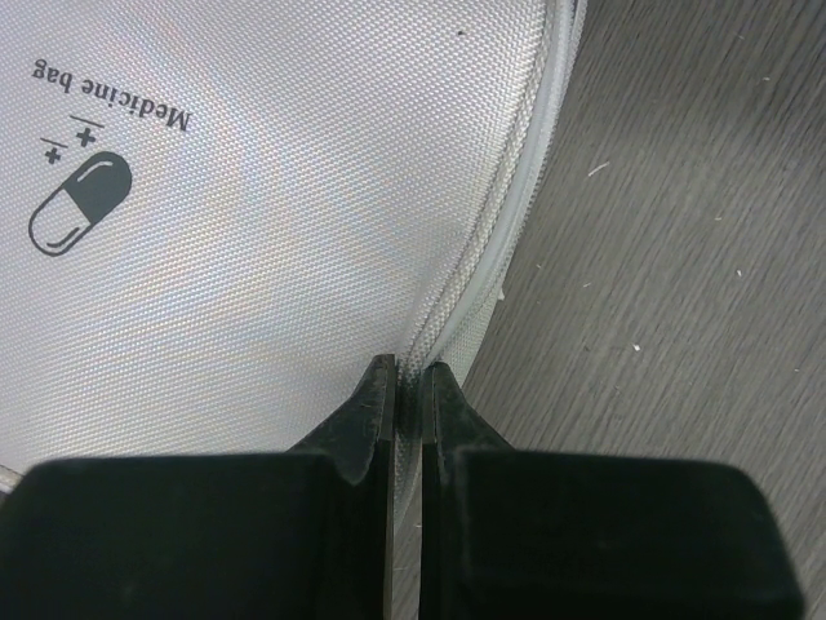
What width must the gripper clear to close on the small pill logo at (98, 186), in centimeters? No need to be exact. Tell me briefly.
The width across the small pill logo at (98, 186) works out to 2 centimeters.
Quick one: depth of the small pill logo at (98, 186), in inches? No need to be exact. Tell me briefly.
The distance from the camera to the small pill logo at (98, 186) is 6 inches.
